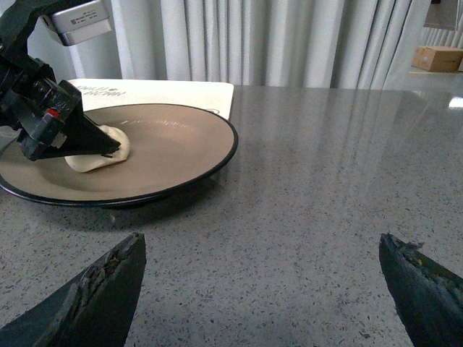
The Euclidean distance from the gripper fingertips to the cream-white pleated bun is twenty-four centimetres.
